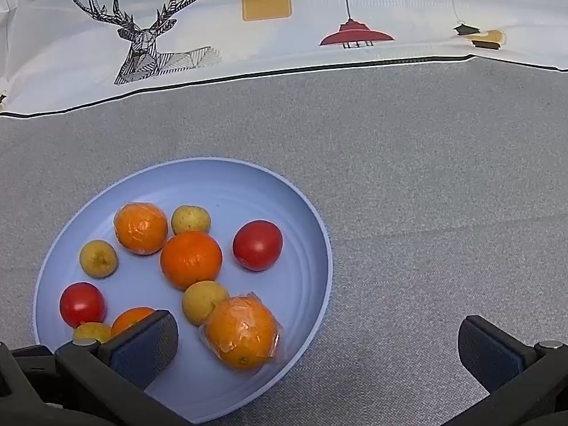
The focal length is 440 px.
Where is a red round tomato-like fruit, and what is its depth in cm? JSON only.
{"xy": [259, 241], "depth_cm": 26.4}
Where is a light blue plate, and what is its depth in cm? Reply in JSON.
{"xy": [198, 387], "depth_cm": 22.2}
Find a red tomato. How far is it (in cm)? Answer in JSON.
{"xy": [83, 301], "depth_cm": 24.0}
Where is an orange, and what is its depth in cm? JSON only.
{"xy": [192, 256], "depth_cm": 25.4}
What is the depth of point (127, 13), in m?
0.48
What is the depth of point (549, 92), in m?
0.38
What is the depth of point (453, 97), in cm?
38.1
